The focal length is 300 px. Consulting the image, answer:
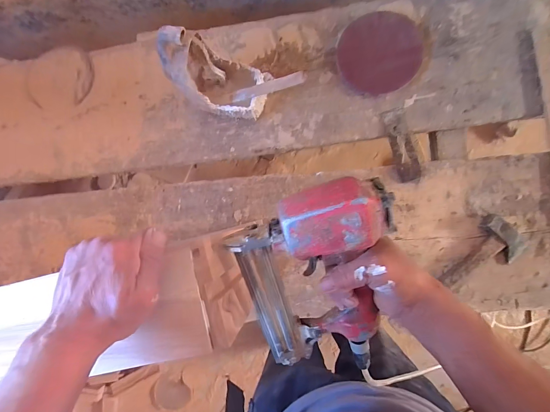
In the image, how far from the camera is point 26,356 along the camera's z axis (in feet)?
0.765

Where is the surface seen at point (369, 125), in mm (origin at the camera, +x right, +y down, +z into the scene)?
(202, -172, 636)

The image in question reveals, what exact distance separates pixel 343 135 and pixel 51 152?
696mm

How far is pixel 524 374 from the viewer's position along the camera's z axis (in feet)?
0.900

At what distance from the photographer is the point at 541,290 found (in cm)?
56.3

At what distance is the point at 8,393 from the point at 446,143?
75.5 centimetres

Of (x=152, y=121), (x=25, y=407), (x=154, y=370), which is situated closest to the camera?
(x=25, y=407)

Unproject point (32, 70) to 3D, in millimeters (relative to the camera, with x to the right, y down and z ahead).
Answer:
(-613, -343, 754)

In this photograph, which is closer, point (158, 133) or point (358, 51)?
point (358, 51)

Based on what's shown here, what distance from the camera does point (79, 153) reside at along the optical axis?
715 mm

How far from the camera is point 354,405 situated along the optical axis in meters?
0.423

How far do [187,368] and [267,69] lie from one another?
1310mm

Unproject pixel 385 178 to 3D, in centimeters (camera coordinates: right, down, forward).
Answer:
(22.9, -5.7, 61.4)

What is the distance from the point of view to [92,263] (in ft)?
0.874

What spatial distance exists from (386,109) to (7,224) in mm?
920

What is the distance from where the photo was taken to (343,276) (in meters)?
0.302

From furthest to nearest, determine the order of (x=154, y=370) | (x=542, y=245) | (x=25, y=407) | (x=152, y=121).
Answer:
1. (x=154, y=370)
2. (x=152, y=121)
3. (x=542, y=245)
4. (x=25, y=407)

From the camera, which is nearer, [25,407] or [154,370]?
[25,407]

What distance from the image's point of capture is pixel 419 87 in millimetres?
614

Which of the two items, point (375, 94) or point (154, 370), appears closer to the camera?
point (375, 94)

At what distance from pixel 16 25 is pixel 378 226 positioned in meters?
1.094

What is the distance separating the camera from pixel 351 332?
354 mm

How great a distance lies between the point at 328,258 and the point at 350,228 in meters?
0.055
